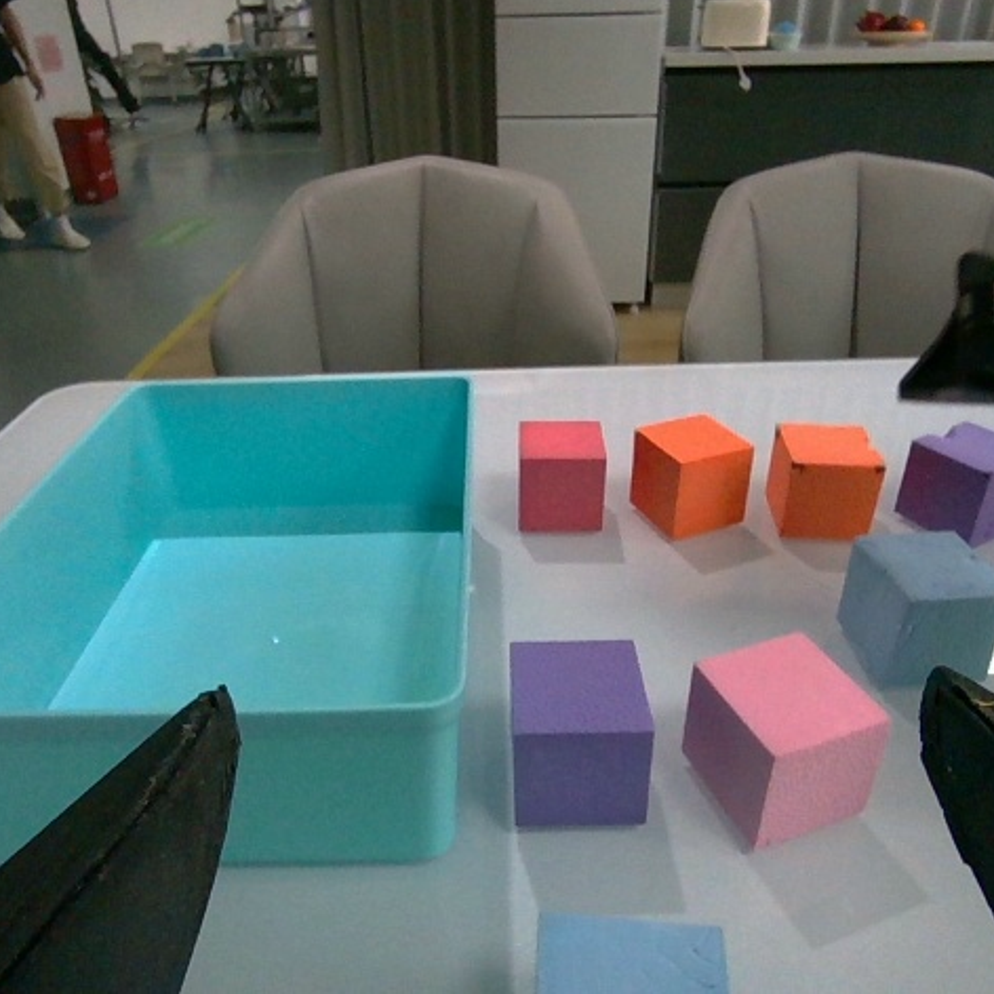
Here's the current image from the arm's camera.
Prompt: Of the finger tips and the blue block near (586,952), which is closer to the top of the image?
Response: the finger tips

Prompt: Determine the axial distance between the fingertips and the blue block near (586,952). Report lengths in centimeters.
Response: 8.2

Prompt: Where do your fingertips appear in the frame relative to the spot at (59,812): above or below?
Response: above

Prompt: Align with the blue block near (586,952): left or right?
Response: right

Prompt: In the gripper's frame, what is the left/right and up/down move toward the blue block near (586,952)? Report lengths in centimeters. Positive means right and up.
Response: (2.6, -19.0)

